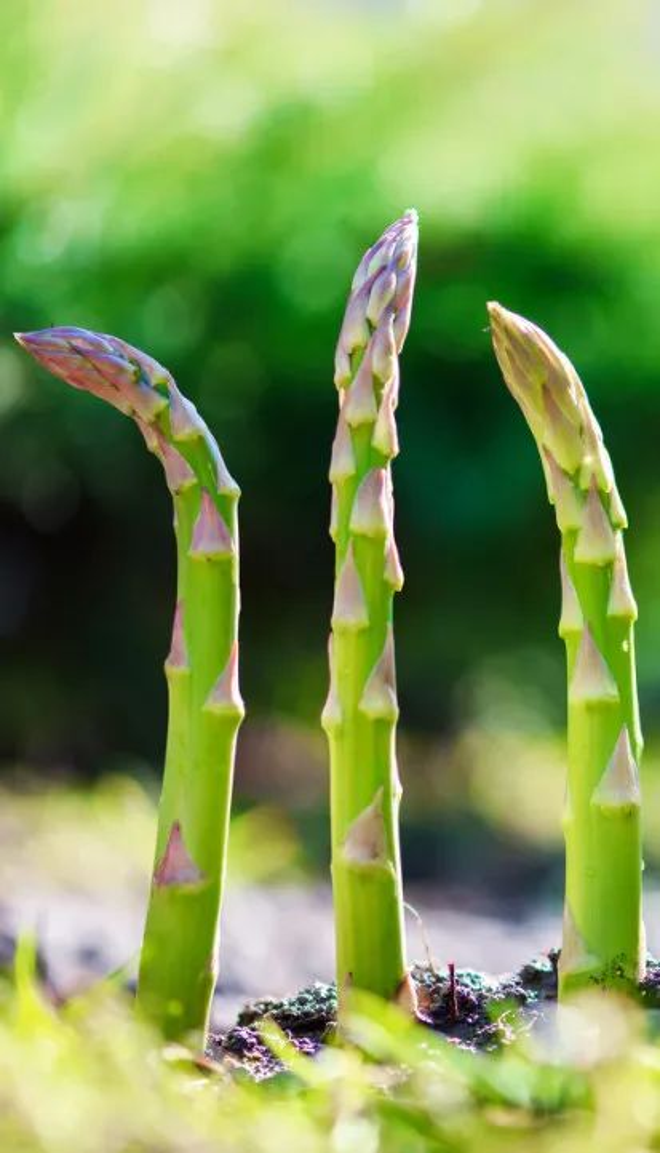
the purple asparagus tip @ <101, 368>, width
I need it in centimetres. Around 1.3cm, I'd say.
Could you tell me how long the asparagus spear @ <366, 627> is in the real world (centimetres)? Around 15.9cm, longest side.
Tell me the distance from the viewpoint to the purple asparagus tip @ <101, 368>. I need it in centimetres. It's 48.1cm away.
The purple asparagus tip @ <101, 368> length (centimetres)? About 3.7cm, I think.
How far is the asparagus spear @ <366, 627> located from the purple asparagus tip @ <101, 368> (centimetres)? approx 8.9cm
